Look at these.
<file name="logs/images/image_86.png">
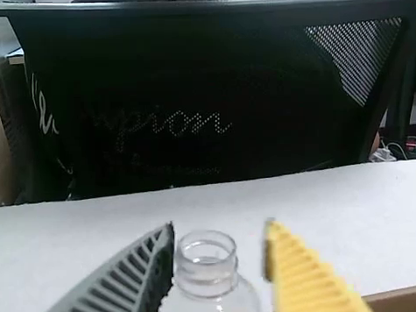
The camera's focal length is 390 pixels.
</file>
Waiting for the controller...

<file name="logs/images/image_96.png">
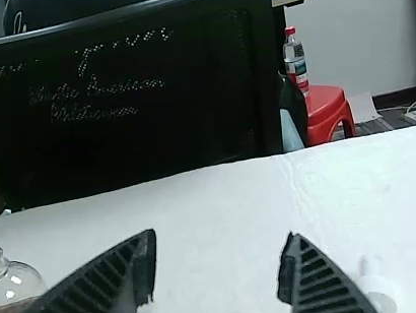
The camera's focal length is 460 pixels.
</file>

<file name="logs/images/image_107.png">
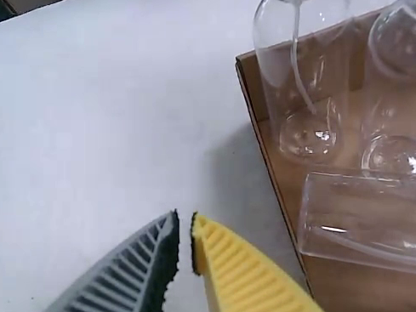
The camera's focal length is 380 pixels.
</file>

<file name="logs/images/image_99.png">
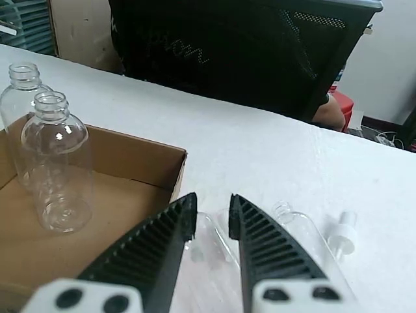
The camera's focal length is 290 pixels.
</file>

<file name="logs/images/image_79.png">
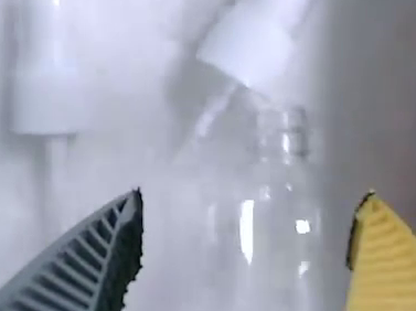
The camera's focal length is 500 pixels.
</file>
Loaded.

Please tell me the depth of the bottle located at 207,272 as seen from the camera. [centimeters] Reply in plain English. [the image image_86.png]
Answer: That's 13 centimeters.
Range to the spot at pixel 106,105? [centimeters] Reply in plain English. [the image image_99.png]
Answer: Estimated at 40 centimeters.
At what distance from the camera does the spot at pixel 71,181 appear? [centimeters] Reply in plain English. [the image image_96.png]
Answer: About 67 centimeters from the camera.
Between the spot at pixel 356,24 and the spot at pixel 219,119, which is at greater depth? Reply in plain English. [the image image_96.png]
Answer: That would be the spot at pixel 356,24.
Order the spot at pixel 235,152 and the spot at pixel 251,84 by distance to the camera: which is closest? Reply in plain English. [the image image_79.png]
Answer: The spot at pixel 251,84 is the nearer one.
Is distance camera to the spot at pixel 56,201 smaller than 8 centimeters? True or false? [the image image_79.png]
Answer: false
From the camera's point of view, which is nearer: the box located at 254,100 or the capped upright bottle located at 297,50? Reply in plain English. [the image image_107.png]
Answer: the capped upright bottle
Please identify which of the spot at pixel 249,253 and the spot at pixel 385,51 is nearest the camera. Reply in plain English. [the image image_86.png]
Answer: It's the spot at pixel 249,253.
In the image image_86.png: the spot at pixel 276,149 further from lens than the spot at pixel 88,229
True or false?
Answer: true
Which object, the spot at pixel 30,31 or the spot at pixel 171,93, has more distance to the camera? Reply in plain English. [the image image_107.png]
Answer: That's the spot at pixel 30,31.
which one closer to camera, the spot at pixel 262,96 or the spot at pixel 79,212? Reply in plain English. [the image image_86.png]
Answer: The nearer one is the spot at pixel 79,212.
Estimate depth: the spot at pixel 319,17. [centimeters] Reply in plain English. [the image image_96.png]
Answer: Roughly 236 centimeters.
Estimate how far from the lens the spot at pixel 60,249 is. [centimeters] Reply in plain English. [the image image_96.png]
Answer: Somewhere near 41 centimeters.
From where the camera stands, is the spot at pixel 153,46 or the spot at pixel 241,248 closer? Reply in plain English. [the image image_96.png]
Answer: The spot at pixel 241,248 is in front.
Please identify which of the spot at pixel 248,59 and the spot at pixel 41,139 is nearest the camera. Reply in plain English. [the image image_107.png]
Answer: The spot at pixel 248,59 sits closer.
